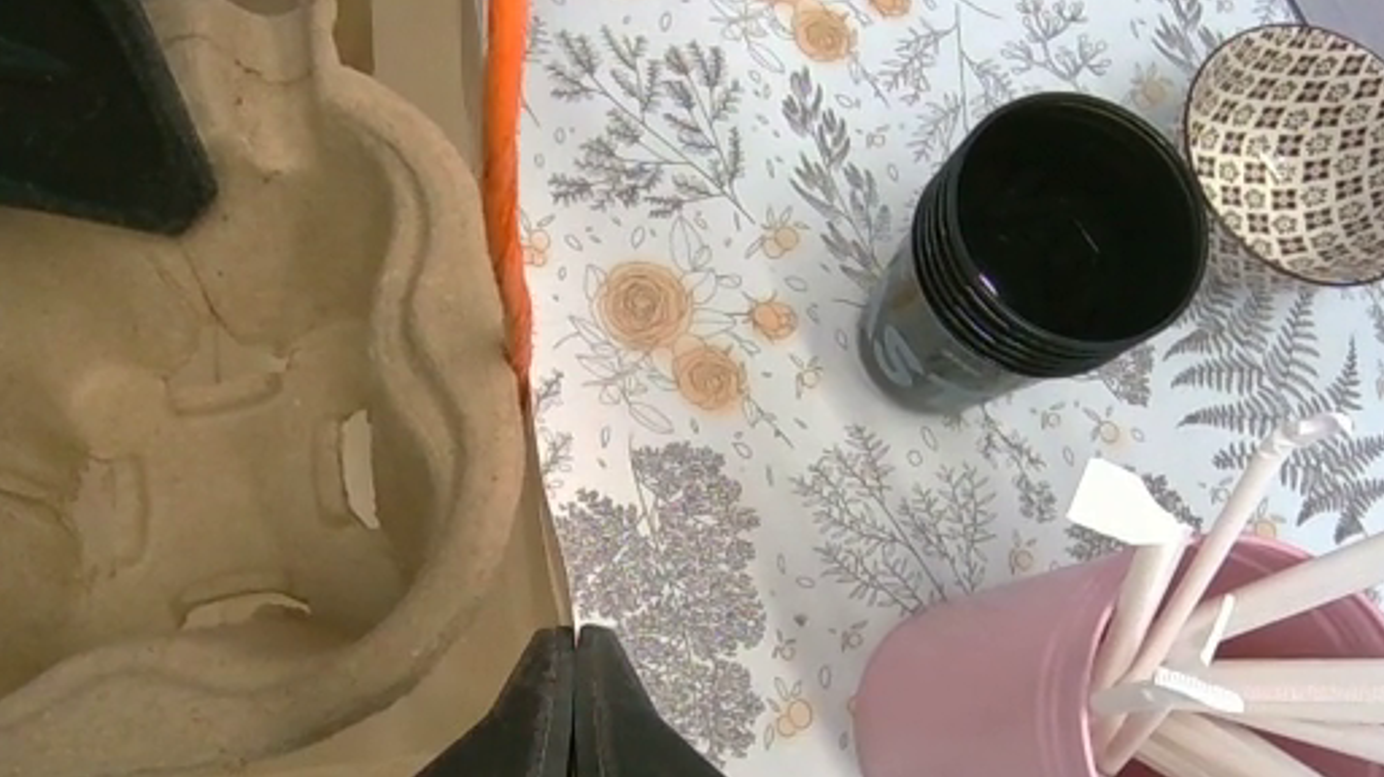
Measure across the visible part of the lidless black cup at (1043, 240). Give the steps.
True size ≈ 12.9 cm
Endpoints: (858, 342), (1186, 162)
Apparent size = √((1186 - 858)² + (342 - 162)²) = 374 px
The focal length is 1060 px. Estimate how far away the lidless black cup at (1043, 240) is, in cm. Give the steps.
Depth = focal length × true size / apparent size = 1060 × 12.9 / 374 = 36.6 cm
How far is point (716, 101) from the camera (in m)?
0.469
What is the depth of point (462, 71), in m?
0.165
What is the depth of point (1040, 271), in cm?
40.4
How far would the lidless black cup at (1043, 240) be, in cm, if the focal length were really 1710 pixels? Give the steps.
Depth = focal length × true size / apparent size = 1710 × 12.9 / 374 = 59.0 cm
